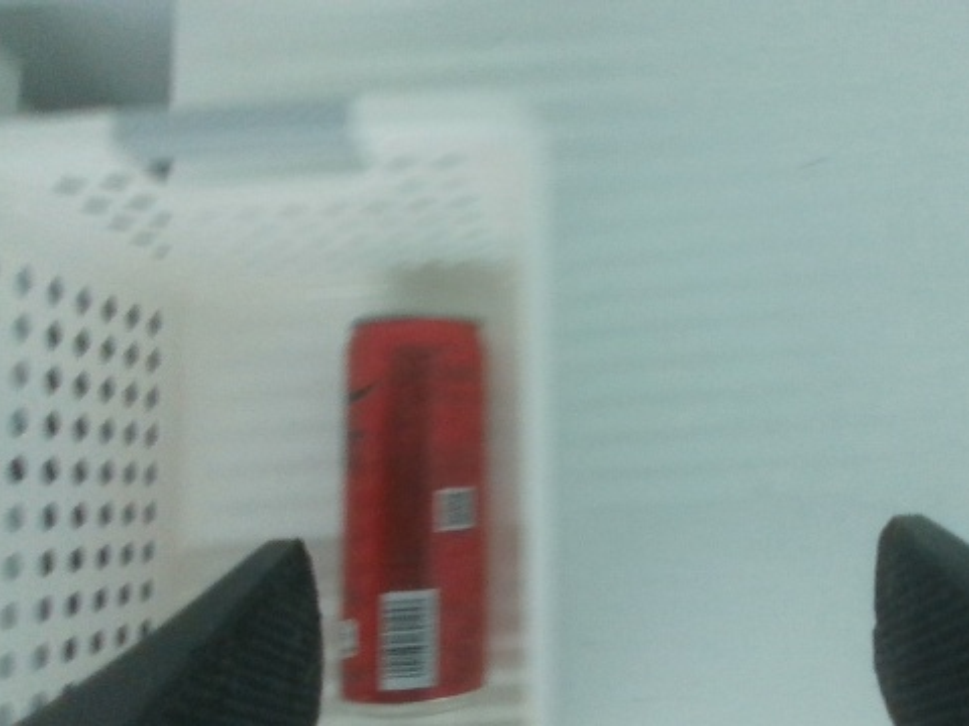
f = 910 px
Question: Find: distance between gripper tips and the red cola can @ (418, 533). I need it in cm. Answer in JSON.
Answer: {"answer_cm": 19.8}

